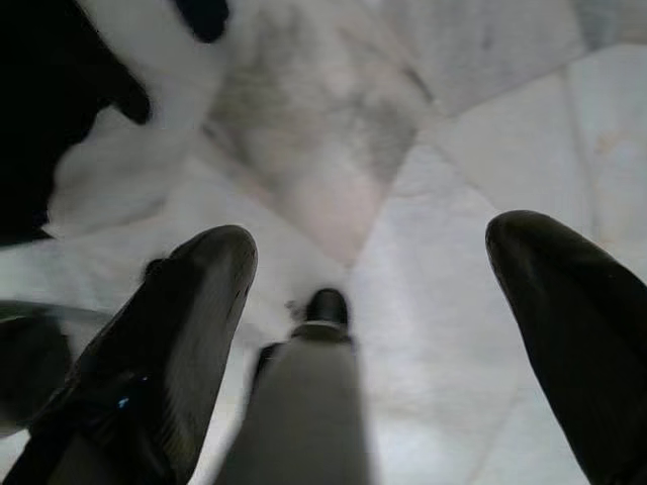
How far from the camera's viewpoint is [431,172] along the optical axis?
572 mm

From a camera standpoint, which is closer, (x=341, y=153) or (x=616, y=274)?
(x=616, y=274)

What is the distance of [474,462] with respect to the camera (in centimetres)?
61.1

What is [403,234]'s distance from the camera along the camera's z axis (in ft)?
1.900

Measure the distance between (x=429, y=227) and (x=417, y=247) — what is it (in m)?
0.032

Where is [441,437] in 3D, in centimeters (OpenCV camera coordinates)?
(17.4, 29.8, 60.4)

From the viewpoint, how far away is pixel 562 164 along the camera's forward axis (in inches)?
22.16

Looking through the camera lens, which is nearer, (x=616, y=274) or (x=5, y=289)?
(x=616, y=274)

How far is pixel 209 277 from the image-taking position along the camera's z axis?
2.86 inches

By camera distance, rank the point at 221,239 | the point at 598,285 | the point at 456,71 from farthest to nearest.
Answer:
the point at 456,71, the point at 221,239, the point at 598,285

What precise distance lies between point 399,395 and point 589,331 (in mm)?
577

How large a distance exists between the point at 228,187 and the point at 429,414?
0.440 meters

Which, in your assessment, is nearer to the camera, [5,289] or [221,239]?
[221,239]

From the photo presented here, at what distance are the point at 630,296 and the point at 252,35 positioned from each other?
601 mm

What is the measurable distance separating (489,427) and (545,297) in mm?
619

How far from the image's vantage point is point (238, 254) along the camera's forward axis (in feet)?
0.308

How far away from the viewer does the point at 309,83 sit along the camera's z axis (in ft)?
1.874

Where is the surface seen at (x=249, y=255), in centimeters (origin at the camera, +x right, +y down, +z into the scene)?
(-1.9, 0.5, 10.3)

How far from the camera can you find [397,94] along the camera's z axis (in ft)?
1.863

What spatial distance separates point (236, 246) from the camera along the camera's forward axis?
93mm

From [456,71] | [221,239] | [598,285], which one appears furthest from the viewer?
[456,71]

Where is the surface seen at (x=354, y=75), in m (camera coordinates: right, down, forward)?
(0.042, -0.224, 0.569)

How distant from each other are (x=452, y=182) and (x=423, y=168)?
0.149 feet
